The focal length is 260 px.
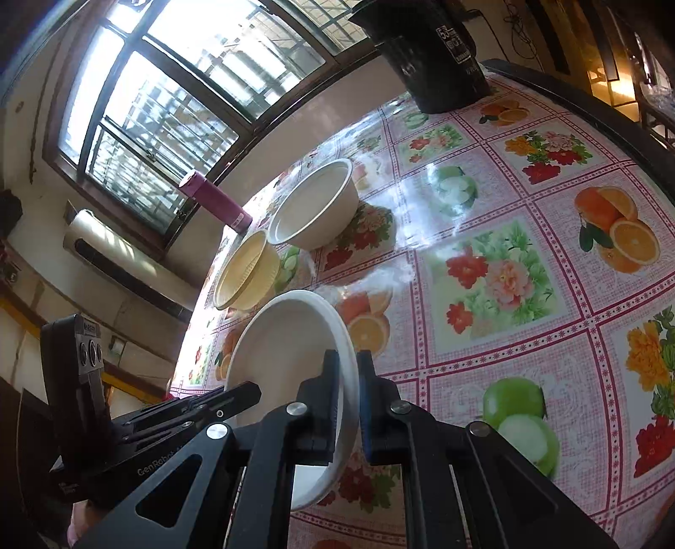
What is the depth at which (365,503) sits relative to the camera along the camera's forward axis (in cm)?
13.8

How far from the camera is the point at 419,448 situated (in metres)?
0.06

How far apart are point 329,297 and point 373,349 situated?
9.1 centimetres

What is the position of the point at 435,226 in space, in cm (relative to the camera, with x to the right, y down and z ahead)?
(8.9, -6.3, 23.8)

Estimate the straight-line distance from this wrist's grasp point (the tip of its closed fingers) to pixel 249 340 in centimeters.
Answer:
8.9

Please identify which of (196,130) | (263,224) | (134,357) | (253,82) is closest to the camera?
(263,224)

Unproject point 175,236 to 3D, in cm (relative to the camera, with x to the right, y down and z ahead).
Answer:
(-131.0, -42.3, 168.0)

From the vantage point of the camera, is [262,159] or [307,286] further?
[262,159]

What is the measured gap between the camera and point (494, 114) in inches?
10.28

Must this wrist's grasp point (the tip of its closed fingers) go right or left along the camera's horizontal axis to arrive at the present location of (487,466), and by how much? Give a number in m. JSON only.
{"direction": "right", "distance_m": 0.036}

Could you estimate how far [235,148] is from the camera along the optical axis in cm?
130.4

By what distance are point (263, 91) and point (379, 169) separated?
1.24m

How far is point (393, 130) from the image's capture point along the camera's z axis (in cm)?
41.2

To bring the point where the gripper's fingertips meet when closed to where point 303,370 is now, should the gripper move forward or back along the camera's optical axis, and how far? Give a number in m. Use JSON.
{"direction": "forward", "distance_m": 0.049}

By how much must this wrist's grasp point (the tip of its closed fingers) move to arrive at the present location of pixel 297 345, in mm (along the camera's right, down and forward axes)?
(-33, 1, 45)

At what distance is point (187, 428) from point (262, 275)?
0.26m

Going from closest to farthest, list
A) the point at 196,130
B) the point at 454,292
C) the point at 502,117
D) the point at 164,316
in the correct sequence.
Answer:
the point at 454,292, the point at 502,117, the point at 196,130, the point at 164,316

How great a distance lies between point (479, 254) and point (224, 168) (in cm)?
164.4

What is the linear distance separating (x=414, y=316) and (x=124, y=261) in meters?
2.13

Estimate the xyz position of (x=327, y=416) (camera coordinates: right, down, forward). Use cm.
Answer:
(-0.5, 4.0, 7.6)

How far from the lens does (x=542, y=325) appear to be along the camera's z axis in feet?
0.43

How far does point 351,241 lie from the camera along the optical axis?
310 mm

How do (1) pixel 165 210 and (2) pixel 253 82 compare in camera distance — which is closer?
(2) pixel 253 82

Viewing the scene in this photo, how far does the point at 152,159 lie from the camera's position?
127.2 centimetres

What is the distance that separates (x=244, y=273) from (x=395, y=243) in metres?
0.30

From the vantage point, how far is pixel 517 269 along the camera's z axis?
0.531ft

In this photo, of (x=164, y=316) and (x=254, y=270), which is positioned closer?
(x=254, y=270)
